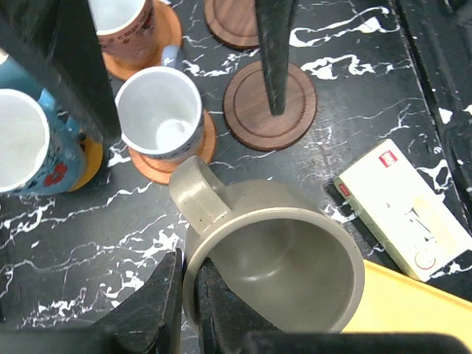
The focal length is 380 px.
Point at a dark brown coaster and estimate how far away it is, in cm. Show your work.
Location: (262, 130)
Opposite edges: (224, 102), (315, 110)
Apparent size = √((315 - 224)² + (110 - 102)²) = 91 px
Real size ≈ 8.7 cm
Distance from the camera = focal length × real size / apparent size = 380 × 8.7 / 91 = 36.3 cm
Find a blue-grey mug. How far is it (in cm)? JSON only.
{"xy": [13, 145], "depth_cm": 33.6}
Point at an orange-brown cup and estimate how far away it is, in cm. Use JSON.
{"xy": [121, 6], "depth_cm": 30.8}
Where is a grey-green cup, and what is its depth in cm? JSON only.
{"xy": [292, 264], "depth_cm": 17.6}
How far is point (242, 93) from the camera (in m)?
0.37
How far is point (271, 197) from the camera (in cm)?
13.4
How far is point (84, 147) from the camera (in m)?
0.40
